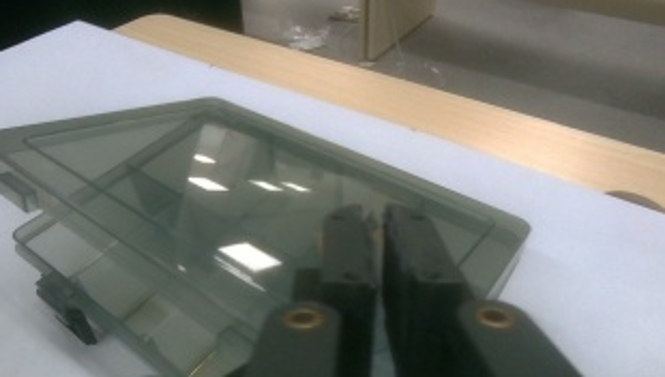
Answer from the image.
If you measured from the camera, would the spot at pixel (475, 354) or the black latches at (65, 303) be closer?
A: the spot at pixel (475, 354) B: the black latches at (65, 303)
A
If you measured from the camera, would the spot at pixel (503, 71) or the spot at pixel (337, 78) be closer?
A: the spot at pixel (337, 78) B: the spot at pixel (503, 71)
A
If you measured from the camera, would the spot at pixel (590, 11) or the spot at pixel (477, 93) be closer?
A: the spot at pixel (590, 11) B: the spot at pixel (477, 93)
A
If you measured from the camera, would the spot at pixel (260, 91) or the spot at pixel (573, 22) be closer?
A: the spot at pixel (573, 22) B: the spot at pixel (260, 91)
B
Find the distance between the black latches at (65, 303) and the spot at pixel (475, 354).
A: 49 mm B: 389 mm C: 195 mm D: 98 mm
C
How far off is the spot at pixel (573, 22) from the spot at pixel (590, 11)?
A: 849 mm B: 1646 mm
A
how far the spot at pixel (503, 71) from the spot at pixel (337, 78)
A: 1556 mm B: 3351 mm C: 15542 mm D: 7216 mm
A
